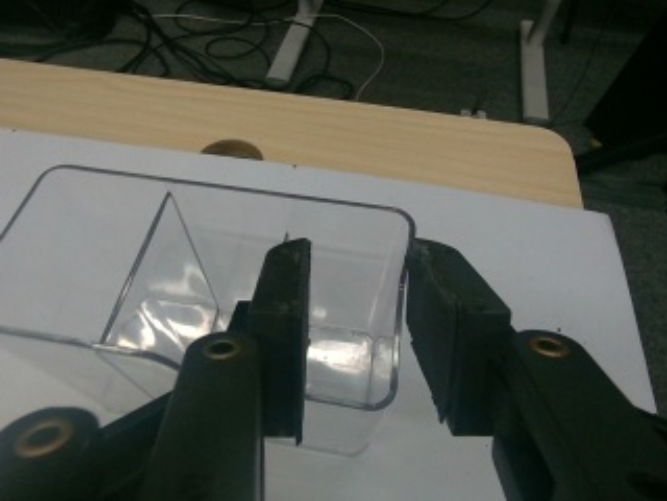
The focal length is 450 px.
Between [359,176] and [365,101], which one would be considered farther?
[365,101]

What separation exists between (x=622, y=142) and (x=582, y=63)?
0.554 metres

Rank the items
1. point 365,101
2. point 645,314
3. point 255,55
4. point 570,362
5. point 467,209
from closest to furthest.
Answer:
point 570,362, point 467,209, point 645,314, point 365,101, point 255,55

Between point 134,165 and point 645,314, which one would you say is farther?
point 645,314

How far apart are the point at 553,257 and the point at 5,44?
5.817 ft

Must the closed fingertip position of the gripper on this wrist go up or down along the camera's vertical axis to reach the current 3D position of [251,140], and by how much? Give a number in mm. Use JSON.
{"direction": "up", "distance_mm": 90}

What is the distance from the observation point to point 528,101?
50.10 inches

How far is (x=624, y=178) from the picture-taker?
1141mm

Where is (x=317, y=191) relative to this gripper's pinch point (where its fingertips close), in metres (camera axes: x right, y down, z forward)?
(-0.015, -0.045, 0.169)

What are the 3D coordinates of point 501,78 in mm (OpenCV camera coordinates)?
(511, -525, 1394)

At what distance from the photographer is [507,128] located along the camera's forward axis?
13.66 inches

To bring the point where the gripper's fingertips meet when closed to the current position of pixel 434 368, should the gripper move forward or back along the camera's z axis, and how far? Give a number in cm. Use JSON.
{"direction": "back", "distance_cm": 2.9}

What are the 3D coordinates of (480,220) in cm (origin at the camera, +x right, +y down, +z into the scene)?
(8.7, -1.8, 27.2)

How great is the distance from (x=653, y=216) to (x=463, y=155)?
0.995 metres

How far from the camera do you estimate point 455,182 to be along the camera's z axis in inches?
12.48

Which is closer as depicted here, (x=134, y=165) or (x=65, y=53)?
(x=134, y=165)

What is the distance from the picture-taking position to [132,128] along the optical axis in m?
0.337

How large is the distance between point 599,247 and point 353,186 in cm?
14.7

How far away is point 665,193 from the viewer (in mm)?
1113

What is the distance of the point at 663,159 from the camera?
1.171m

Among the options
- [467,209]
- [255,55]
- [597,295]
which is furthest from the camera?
[255,55]

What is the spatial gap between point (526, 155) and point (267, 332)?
0.311m

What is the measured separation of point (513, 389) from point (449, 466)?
15.4cm

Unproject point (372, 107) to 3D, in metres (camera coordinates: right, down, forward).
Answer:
(0.030, -0.112, 0.356)

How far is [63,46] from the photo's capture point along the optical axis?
1.417 metres

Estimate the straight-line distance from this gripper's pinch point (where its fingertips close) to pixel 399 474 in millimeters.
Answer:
123

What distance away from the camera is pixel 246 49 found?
144.3cm
